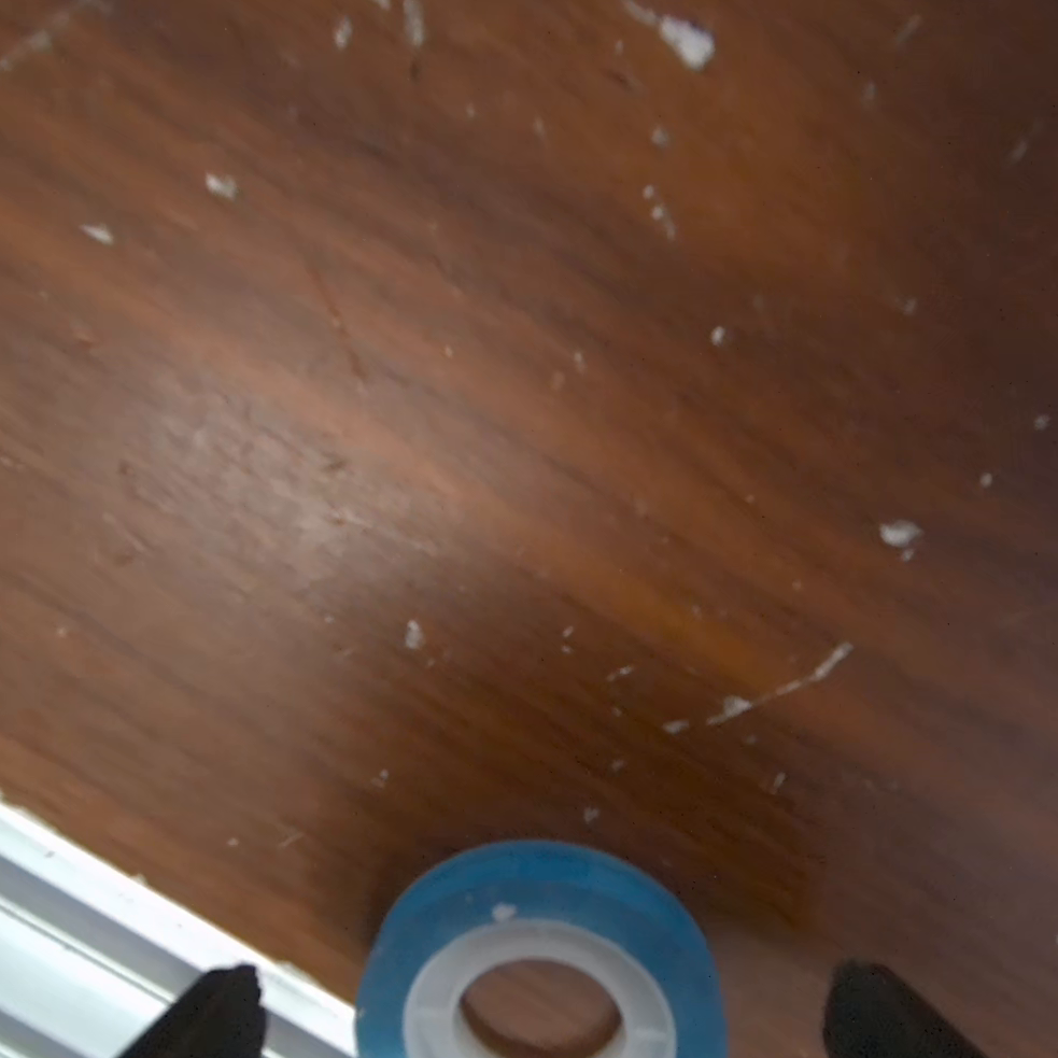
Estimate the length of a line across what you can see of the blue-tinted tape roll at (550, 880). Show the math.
Physical size ≈ 5.3 cm
Edges: (357, 1013), (722, 1013)
Size in the image = 722 - 357 = 365 px
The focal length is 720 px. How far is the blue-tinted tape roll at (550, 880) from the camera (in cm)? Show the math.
Depth = focal length * physical size / size in the image = 720 * 5.3 / 365 = 10.5 cm
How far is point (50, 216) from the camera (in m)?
0.09
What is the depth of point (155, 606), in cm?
10.1
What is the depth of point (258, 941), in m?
0.11
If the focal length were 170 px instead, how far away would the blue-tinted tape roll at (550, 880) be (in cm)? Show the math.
Depth = focal length * physical size / size in the image = 170 * 5.3 / 365 = 2.5 cm
